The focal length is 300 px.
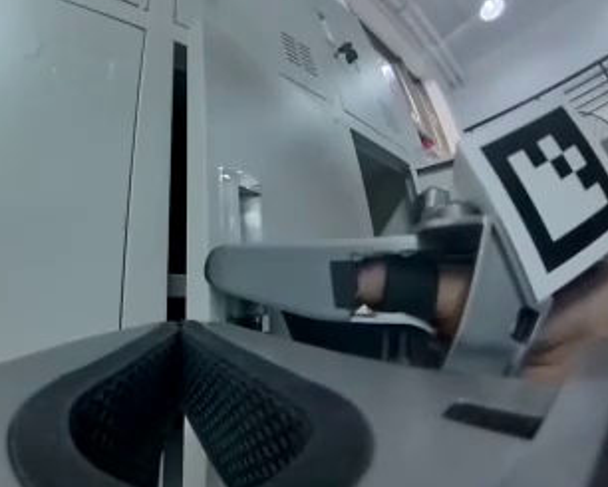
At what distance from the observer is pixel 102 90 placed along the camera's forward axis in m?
0.158

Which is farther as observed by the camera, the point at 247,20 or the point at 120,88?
the point at 247,20

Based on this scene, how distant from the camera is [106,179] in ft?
0.507

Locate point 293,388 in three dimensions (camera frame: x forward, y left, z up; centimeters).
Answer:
(7.5, 0.1, -3.6)

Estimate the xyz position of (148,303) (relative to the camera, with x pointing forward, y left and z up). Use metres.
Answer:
(0.166, 0.090, -0.040)

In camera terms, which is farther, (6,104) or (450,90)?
(450,90)

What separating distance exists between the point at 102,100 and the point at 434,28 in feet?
20.026

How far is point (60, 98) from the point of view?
13.3 centimetres

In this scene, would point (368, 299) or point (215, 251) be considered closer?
point (368, 299)

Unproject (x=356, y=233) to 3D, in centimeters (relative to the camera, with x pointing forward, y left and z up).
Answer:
(37.2, -6.1, 1.1)

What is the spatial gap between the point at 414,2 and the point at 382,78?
4.894m

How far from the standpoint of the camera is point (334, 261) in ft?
0.422

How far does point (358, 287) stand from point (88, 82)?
0.688 feet

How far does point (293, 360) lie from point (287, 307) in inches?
1.86

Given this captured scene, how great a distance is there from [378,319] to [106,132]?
18.9cm

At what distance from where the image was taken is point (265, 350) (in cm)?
9.3

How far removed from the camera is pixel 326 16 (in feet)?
1.817

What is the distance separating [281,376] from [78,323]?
123mm

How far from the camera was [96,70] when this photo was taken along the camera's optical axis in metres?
0.156

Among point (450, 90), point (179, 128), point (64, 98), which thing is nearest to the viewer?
point (64, 98)

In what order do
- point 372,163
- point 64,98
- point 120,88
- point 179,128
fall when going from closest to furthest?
point 64,98
point 120,88
point 179,128
point 372,163

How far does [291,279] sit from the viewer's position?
136 mm

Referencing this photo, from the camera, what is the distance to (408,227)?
0.669 meters
